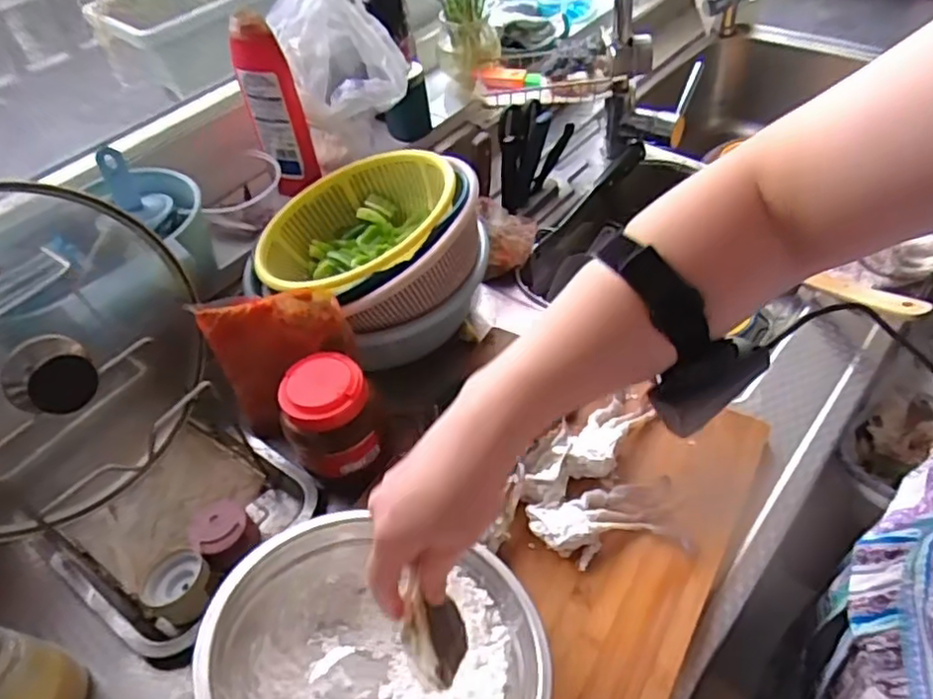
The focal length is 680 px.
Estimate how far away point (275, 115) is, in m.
0.74
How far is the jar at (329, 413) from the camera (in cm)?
58.8
